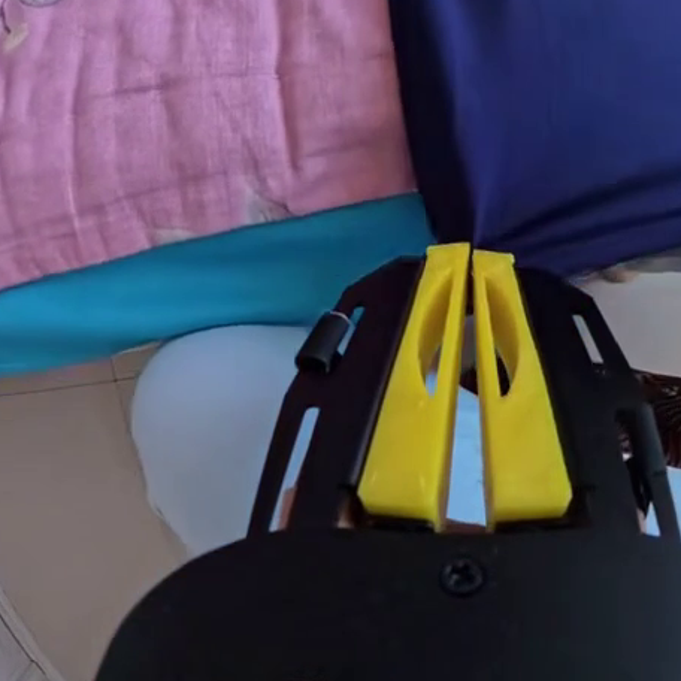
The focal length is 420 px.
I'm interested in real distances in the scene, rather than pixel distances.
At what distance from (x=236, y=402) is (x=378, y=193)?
0.133 meters

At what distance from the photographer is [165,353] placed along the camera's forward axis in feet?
0.829

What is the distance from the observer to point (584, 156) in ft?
0.641

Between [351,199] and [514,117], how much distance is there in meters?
0.102

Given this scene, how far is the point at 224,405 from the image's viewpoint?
0.228 meters

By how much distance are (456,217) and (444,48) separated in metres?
0.095

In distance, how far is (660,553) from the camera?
0.044m

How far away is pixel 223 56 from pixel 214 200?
3.06 inches

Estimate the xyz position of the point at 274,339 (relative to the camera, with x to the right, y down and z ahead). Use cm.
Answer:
(-3.8, 0.0, 24.9)

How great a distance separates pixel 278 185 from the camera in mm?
212

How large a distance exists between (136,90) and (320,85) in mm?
102

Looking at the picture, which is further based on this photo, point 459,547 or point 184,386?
point 184,386

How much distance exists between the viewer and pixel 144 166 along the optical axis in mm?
204

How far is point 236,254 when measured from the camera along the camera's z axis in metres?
0.230

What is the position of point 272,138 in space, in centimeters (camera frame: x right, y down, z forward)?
(-4.0, -10.0, 20.3)

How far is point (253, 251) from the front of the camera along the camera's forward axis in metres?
0.230

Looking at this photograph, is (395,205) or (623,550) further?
(395,205)

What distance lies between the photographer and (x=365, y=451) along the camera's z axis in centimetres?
7.6

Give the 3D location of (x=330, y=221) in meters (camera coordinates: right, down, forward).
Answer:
(-0.007, -0.063, 0.224)
